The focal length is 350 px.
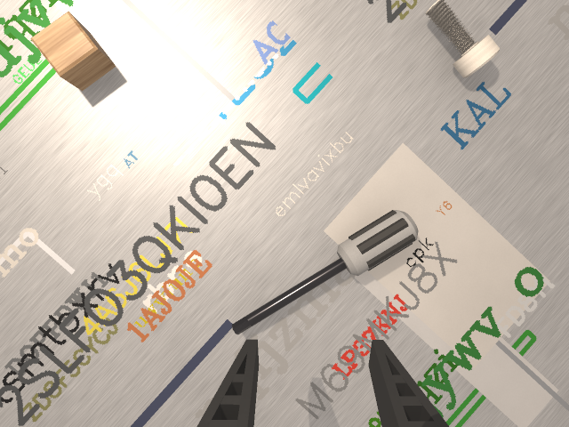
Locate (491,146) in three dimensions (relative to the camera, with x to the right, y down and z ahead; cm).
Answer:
(13.0, -4.2, 22.0)

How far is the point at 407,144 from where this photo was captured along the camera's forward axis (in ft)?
0.714

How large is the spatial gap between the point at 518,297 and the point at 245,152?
19.4cm

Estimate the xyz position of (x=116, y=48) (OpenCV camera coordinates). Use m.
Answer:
(-0.100, -0.098, 0.209)

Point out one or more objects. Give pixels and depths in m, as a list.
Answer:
- screwdriver (352, 258): 0.195 m
- block (73, 52): 0.183 m
- bolt (461, 39): 0.203 m

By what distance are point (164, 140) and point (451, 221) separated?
18.3cm

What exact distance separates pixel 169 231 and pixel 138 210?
0.022 meters

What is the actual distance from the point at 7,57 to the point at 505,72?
30.2cm

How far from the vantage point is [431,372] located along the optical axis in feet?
0.720

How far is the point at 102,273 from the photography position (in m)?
0.209

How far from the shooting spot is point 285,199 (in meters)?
0.214

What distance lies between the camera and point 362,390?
0.217 metres

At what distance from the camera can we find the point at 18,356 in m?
0.207

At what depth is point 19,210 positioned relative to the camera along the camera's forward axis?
206mm

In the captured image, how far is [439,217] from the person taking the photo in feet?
0.718
